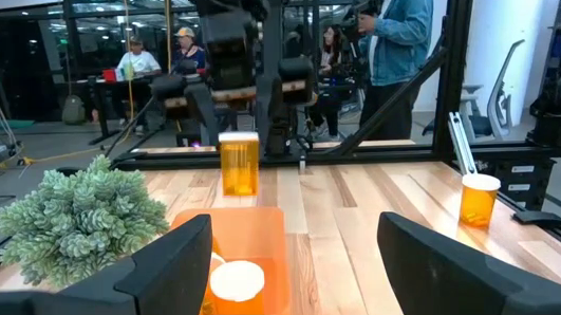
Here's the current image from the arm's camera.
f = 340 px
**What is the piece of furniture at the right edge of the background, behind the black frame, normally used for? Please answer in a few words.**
Sitting on.

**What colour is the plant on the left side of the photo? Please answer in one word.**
Green

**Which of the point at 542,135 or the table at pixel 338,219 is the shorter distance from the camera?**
The table at pixel 338,219

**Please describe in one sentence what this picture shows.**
A wooden tabletop holds a leafy plant, an orange bin and orange containers with white tops, with dark gripper fingers in the foreground and several people and black framework in the background.

